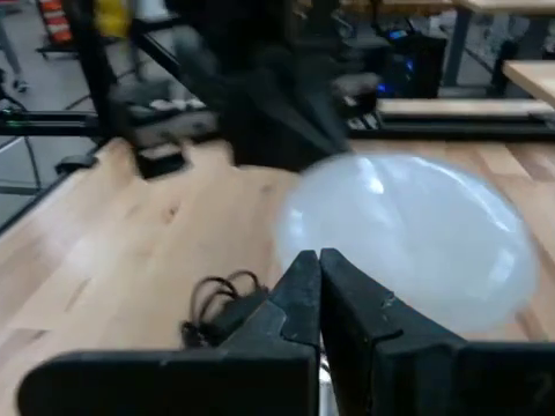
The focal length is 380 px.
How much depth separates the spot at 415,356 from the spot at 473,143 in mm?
around 494 mm
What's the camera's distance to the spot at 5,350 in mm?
around 291 mm
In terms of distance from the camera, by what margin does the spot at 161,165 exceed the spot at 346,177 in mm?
around 70 mm
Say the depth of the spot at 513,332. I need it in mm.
around 282 mm
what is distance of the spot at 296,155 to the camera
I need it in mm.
around 209 mm
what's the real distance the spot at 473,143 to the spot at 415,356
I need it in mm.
around 573 mm
